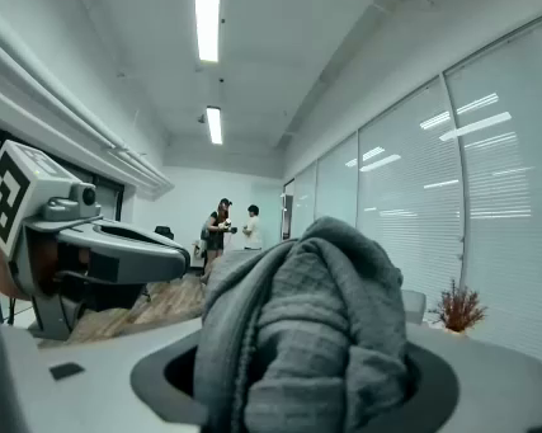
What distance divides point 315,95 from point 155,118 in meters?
3.179

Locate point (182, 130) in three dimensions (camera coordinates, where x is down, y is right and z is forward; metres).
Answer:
(-2.004, -2.083, 4.078)

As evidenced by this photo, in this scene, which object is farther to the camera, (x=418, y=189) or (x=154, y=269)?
(x=418, y=189)

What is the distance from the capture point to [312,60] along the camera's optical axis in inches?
79.95

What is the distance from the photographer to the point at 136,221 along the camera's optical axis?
11.487 feet

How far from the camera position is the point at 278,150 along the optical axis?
486.6cm

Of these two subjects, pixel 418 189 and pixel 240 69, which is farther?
pixel 240 69

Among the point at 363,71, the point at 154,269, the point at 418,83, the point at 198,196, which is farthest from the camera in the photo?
the point at 198,196

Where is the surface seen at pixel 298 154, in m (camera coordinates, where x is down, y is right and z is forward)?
(-1.285, 0.565, 3.810)

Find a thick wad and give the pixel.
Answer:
(300, 328)

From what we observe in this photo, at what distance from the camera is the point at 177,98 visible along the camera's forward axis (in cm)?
294.9

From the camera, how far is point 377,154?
1.618m

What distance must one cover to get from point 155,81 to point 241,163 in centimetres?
261.5

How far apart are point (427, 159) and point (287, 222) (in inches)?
135.99

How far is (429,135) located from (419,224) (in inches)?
25.68

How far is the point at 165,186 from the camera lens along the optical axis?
4.307 m

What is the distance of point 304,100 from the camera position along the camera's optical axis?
9.979 ft

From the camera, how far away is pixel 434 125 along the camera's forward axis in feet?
3.306
